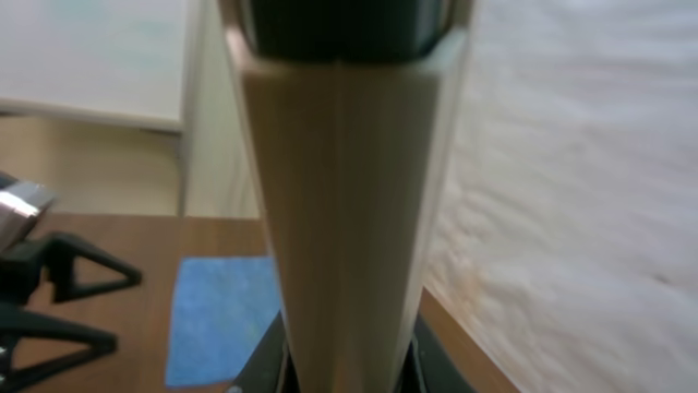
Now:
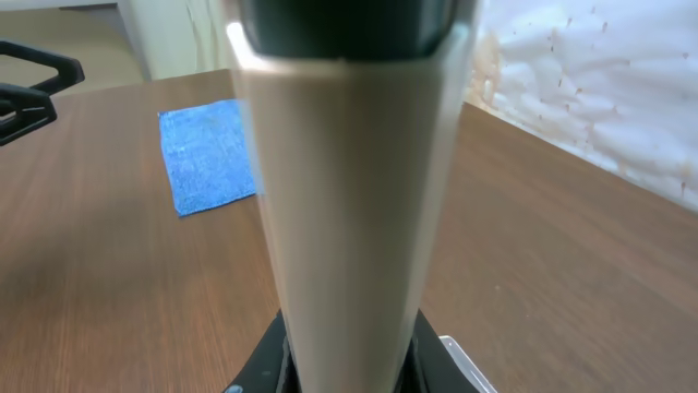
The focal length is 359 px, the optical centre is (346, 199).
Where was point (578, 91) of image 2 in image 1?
[537, 346]
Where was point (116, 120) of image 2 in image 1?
[144, 255]
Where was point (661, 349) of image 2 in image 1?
out of view
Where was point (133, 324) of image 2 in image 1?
out of view
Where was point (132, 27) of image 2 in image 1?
[186, 150]
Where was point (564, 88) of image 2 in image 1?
[526, 338]
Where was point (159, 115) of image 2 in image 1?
[182, 260]
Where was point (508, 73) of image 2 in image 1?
[485, 304]
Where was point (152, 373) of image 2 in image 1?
out of view
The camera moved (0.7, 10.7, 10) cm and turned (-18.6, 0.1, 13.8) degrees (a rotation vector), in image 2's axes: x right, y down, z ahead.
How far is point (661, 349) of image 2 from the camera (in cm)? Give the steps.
In image 1: out of view, so can't triangulate
Depth by eye ≈ 26.1 cm
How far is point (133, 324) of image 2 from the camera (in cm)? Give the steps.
In image 1: out of view, so can't triangulate
Depth by eye ≈ 28.4 cm
